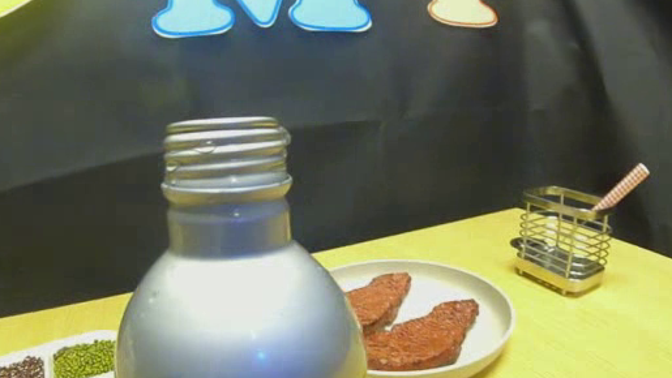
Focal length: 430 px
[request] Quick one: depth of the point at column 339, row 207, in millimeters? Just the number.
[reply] 629
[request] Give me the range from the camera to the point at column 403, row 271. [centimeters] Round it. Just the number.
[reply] 40
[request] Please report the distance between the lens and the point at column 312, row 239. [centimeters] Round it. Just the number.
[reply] 61
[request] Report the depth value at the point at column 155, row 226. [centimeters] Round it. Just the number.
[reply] 50
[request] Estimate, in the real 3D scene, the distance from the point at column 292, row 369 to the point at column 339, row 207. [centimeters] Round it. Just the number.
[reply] 55
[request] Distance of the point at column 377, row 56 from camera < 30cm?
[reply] no
